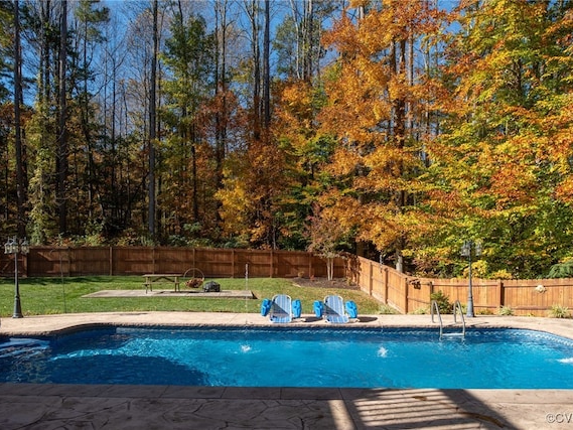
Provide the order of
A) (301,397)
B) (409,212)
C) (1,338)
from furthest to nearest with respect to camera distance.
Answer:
(409,212) → (1,338) → (301,397)

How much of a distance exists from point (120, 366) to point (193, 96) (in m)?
22.0

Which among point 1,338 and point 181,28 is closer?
point 1,338

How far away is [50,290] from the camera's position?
1608 cm

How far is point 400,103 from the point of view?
15.4m

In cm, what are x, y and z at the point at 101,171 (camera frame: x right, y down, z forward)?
(-1341, -314, 2997)

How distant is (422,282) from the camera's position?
12.6 m

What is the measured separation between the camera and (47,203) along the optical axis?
77.9ft

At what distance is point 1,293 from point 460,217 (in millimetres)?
16651

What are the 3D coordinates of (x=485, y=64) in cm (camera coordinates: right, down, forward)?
(695, -523, 1446)

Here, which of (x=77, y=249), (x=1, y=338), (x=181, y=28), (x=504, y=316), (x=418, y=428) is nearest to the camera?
(x=418, y=428)

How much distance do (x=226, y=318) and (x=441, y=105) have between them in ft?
33.5

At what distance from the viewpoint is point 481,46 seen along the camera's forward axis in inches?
623

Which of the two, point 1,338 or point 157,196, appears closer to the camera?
point 1,338

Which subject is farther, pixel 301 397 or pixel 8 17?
pixel 8 17

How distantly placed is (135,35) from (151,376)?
3088 centimetres

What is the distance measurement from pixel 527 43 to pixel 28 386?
17368 mm

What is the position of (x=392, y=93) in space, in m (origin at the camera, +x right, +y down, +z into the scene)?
(3.74, -4.31, 14.66)

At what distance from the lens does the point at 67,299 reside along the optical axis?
1416cm

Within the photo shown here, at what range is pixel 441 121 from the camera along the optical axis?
1809cm

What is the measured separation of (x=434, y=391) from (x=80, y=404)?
14.9 feet

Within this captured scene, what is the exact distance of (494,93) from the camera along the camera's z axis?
53.0 ft

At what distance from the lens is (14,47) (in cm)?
2240
